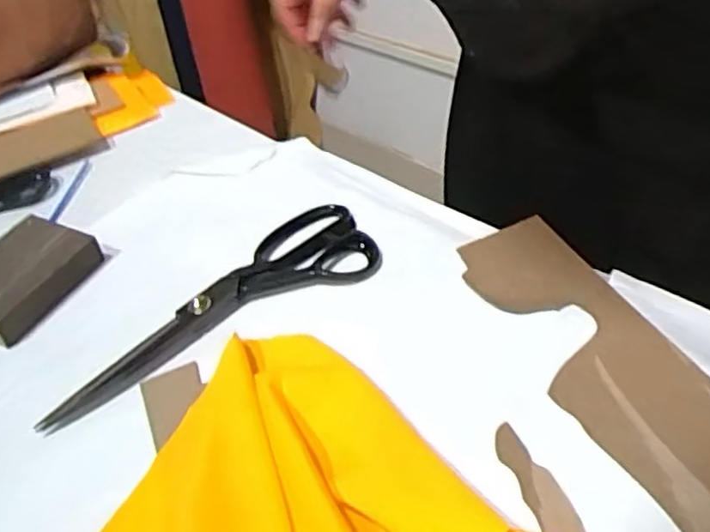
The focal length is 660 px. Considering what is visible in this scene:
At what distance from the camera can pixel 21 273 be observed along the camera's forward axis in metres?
0.470

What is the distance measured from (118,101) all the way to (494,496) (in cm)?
57.2

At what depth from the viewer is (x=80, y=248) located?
1.597 feet

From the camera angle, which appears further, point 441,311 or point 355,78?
point 355,78

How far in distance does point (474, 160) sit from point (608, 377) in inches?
8.94

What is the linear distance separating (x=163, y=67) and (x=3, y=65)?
1074mm

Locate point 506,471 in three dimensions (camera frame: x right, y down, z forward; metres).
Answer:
(0.079, 0.107, 0.342)

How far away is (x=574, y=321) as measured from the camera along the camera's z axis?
40.9cm

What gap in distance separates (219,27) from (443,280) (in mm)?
1433

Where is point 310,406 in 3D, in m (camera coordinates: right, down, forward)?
(-0.026, 0.081, 0.376)

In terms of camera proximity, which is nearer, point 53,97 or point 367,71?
point 53,97

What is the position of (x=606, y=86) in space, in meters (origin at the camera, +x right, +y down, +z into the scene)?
(0.149, -0.107, 0.392)

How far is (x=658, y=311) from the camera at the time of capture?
402 millimetres

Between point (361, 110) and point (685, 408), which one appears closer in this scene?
point (685, 408)

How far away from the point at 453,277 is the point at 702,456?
18.4cm

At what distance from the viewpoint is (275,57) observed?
1.811 meters

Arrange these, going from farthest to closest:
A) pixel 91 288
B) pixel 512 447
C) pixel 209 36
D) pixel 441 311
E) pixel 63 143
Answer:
pixel 209 36 > pixel 63 143 > pixel 91 288 > pixel 441 311 > pixel 512 447

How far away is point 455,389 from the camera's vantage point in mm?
384

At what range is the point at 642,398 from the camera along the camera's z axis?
1.198 feet

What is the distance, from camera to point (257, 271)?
464 mm

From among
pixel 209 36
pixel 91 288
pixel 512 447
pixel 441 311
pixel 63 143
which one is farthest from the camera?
pixel 209 36

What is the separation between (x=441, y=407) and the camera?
0.377 m

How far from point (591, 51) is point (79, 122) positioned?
499mm
